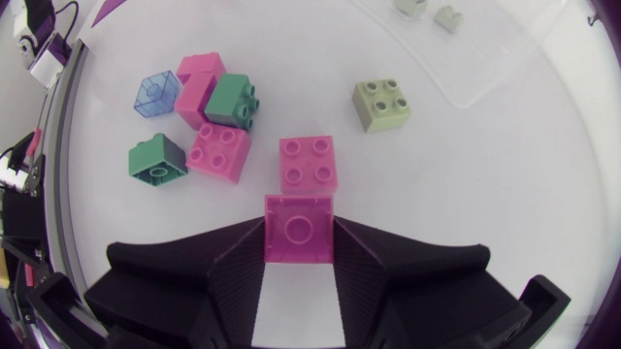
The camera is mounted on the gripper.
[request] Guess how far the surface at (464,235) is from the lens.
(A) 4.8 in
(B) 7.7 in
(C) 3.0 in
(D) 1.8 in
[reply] A
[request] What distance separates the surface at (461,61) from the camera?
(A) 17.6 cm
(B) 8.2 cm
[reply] A
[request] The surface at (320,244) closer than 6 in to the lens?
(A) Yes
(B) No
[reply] A
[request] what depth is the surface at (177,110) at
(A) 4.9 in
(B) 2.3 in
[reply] A
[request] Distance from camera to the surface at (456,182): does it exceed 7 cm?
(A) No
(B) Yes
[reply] B
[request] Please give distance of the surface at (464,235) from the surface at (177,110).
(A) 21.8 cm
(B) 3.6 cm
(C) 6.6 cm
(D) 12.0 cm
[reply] A
